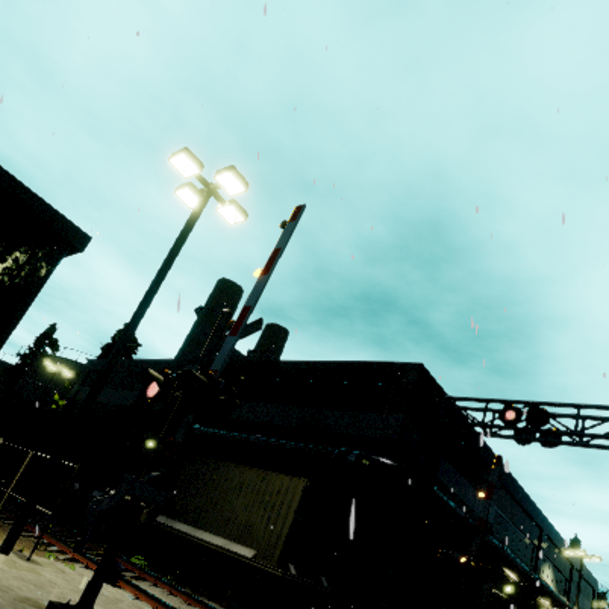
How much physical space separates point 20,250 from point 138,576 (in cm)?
1335

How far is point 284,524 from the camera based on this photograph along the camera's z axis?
45.0ft

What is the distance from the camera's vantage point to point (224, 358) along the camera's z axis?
7.90 m

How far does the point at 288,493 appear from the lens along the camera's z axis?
1433cm

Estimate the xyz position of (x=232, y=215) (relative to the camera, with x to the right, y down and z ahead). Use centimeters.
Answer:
(-200, -239, 1418)

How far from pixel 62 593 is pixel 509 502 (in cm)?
2755

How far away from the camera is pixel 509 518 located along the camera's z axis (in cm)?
2816

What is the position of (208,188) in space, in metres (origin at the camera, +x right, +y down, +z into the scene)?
(-2.54, -2.98, 13.53)

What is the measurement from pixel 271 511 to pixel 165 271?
778 cm

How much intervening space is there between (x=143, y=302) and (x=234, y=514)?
7771 mm

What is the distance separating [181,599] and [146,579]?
165cm

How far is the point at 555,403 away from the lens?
569 inches

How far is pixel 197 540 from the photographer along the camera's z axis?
15.0 metres

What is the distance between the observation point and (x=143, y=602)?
940 centimetres

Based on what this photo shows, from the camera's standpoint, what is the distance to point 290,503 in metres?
14.0

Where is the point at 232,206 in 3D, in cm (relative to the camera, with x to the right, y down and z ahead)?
(-195, -257, 1383)

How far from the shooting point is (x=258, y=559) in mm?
13433

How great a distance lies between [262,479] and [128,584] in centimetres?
582
